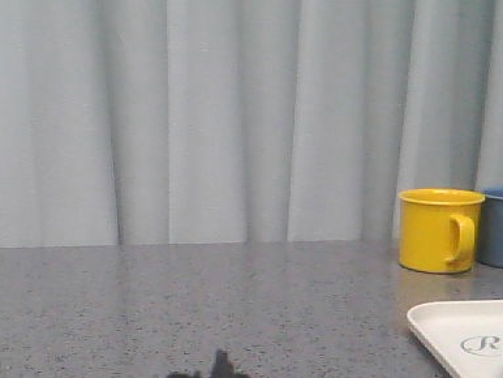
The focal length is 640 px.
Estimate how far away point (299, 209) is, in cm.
72.2
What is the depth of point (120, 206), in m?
0.72
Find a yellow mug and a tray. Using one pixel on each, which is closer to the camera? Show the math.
Yellow mug: pixel (439, 218), depth ≈ 58.0 cm
Tray: pixel (465, 334), depth ≈ 44.7 cm
Depths: 44.7 < 58.0
Answer: tray
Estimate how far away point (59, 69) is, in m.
0.67
